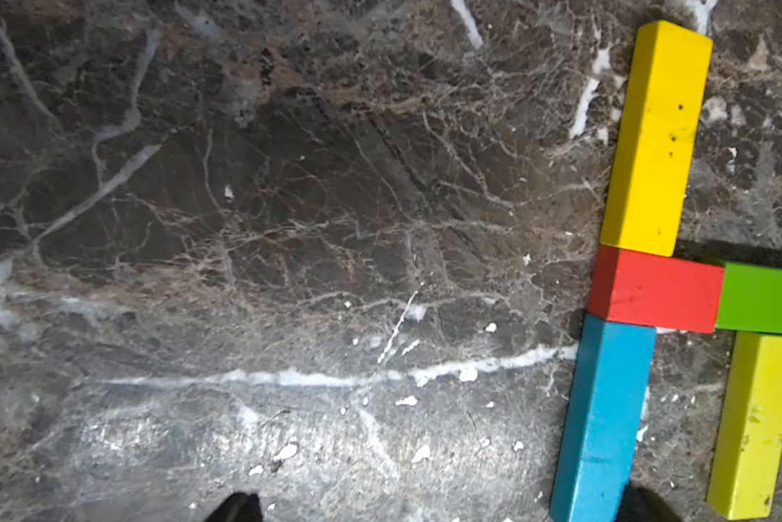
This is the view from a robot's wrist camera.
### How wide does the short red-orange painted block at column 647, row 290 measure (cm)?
2.9 cm.

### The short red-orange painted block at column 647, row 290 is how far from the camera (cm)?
20.9 cm.

